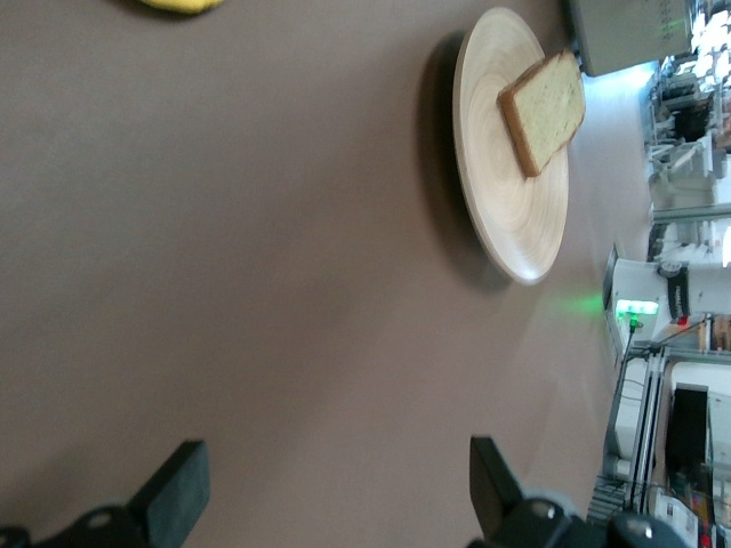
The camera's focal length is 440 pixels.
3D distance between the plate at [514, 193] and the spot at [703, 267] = 62 cm
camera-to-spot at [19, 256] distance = 18 cm
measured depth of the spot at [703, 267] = 90 cm
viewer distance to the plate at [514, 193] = 55 cm
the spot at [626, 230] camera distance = 120 cm
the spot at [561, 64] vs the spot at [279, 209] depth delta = 28 cm
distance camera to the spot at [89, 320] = 20 cm
